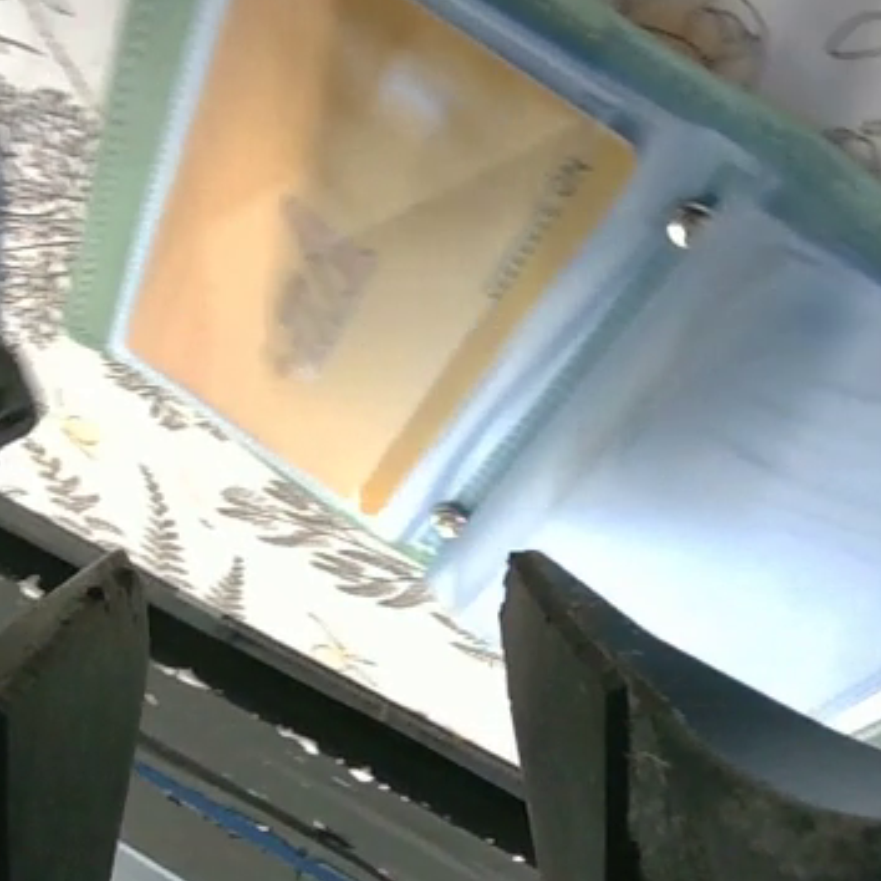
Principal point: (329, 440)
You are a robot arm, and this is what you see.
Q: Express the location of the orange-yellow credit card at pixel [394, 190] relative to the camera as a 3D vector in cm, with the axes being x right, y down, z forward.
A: 0.9, -3.3, 14.4
